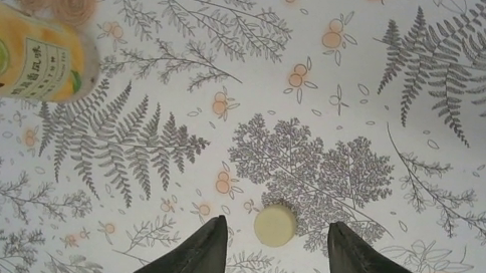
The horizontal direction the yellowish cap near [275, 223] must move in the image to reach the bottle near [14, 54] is left.
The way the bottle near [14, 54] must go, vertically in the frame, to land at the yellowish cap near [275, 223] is down.
